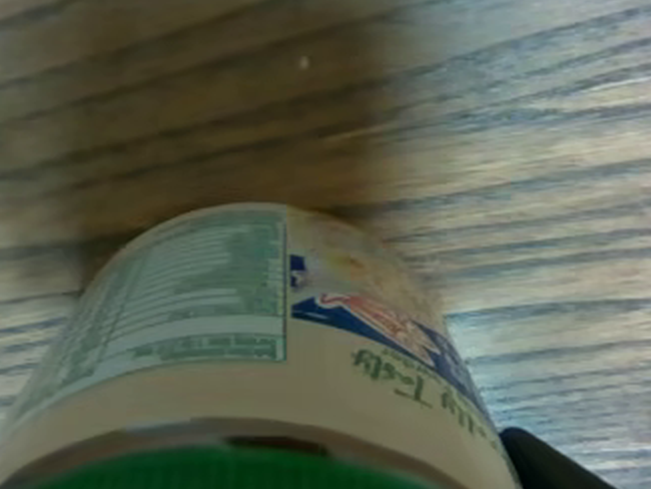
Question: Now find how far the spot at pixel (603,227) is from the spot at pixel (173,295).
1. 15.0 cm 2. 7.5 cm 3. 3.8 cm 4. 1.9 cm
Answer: 2.

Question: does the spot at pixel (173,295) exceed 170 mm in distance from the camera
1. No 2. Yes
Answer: 1.

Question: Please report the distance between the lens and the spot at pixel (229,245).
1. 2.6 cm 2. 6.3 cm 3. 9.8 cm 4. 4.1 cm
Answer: 3.

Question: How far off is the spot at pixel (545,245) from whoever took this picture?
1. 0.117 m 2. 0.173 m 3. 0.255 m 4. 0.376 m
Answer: 1.

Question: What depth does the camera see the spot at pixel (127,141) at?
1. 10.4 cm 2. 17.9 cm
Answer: 1.

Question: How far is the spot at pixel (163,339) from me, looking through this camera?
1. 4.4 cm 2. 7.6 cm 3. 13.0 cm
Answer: 2.

